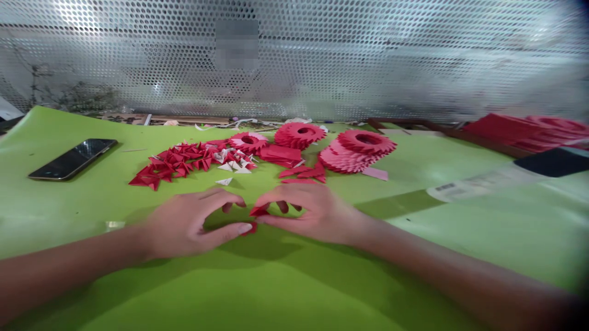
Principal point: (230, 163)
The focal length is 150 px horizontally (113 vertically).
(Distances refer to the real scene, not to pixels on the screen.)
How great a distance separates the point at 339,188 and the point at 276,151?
0.160 metres

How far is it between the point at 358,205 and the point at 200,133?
418 mm

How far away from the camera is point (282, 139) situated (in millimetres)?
367

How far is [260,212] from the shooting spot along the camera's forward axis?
0.616ft

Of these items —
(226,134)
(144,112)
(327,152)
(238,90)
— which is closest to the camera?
(327,152)

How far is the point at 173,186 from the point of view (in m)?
0.275

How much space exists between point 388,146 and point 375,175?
100 millimetres

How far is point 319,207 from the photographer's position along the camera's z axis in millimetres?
153

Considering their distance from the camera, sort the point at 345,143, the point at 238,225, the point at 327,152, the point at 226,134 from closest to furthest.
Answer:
1. the point at 238,225
2. the point at 345,143
3. the point at 327,152
4. the point at 226,134

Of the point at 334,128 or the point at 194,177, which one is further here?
the point at 334,128

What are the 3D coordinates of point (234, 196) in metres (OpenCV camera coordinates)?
(0.005, 0.058, 0.192)

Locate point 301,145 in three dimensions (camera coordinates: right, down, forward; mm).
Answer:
(175, -58, 365)

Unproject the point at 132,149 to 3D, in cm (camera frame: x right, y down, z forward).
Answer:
(-25.1, -4.6, 37.3)

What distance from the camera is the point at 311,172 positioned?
31.0cm

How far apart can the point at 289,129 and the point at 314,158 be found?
0.111 metres

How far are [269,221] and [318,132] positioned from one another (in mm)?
302

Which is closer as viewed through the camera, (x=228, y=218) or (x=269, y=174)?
(x=228, y=218)

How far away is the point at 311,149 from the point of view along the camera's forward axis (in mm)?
394

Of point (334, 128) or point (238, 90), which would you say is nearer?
point (334, 128)

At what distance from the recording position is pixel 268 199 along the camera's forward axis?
0.562 feet

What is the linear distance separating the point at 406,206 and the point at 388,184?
6.1 centimetres

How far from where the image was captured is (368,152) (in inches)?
10.57

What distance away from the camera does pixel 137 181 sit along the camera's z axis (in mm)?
274
